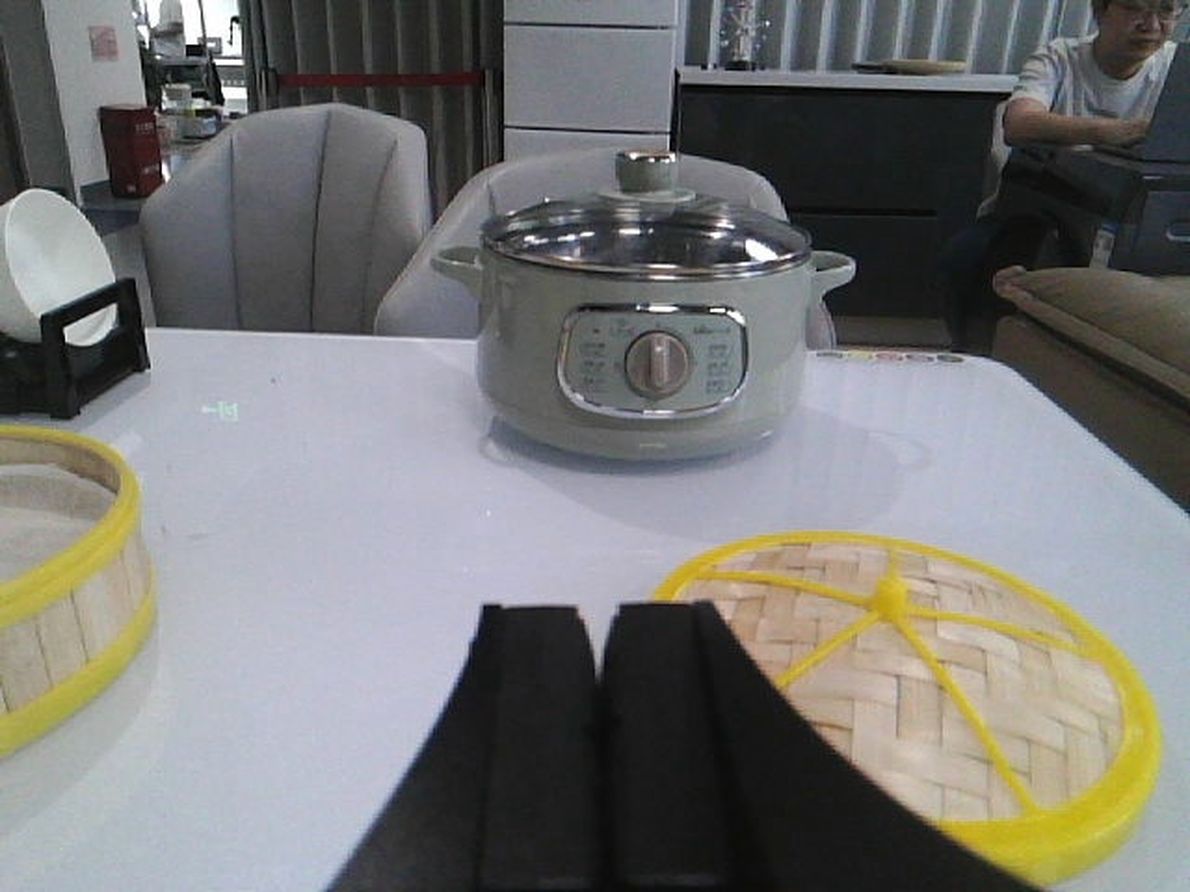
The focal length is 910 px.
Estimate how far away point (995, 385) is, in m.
0.817
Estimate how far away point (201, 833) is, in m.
0.335
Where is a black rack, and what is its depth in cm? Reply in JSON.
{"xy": [51, 380], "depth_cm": 66.9}
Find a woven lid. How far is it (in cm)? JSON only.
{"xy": [964, 688], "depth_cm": 36.9}
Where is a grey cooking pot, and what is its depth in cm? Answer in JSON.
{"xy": [642, 314], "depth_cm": 56.4}
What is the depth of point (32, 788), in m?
0.352
